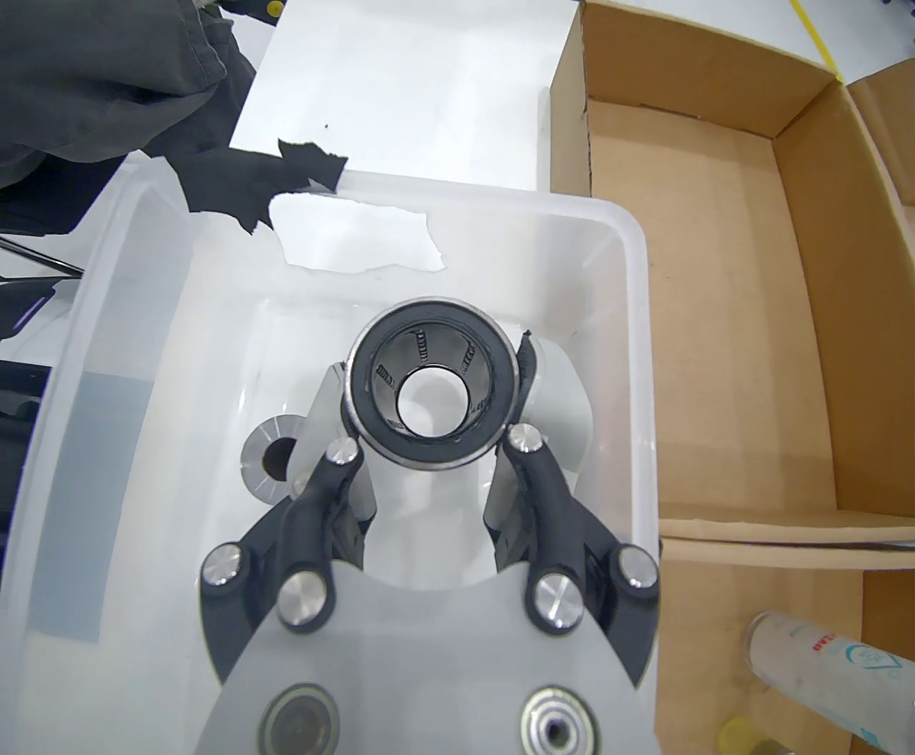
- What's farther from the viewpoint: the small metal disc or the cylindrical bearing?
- The small metal disc.
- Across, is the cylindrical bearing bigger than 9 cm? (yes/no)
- No.
